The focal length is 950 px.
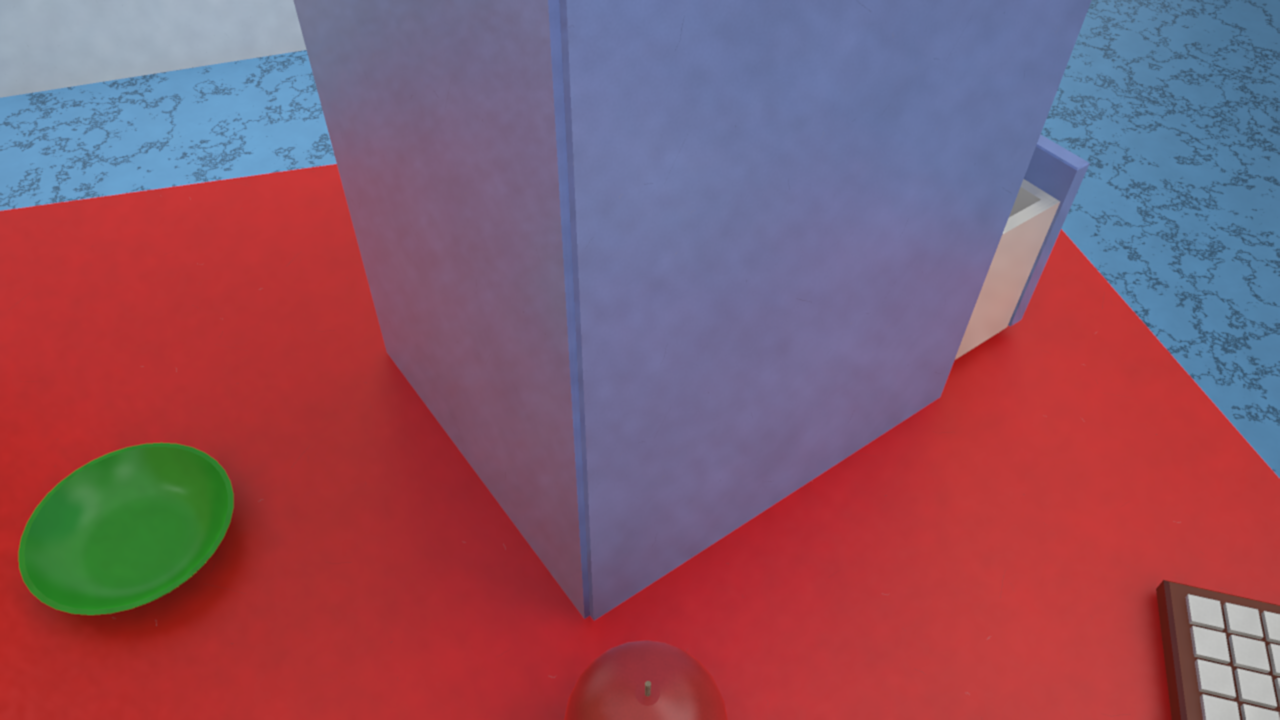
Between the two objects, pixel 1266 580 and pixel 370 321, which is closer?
pixel 1266 580

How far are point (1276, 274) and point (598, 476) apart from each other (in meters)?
2.213

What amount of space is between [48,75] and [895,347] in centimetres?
269.8

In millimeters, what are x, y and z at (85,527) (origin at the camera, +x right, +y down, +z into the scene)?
(-316, 95, 543)

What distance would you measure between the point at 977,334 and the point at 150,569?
1.718ft

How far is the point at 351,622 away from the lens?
511 mm

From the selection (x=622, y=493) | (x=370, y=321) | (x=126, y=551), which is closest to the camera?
(x=622, y=493)

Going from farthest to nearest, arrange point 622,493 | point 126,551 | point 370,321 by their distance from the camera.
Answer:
point 370,321
point 126,551
point 622,493

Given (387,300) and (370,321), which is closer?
(387,300)

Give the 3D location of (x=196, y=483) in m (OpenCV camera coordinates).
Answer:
(-0.260, 0.072, 0.559)

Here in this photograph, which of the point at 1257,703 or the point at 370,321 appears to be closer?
the point at 1257,703

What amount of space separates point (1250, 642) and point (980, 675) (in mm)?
140

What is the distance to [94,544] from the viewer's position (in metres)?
0.537

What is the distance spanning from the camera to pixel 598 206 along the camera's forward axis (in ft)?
1.027

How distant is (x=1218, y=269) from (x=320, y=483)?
214.6 cm

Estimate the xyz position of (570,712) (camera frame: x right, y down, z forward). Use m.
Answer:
(-0.031, 0.159, 0.429)

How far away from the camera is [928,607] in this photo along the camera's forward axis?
1.714 ft

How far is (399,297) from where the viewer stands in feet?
1.791

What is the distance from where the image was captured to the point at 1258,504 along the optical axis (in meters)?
0.572

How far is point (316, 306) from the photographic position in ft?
2.210

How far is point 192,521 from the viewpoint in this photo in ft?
1.797

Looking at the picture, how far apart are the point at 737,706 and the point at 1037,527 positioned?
21.3cm

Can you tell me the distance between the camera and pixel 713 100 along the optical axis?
0.315 meters
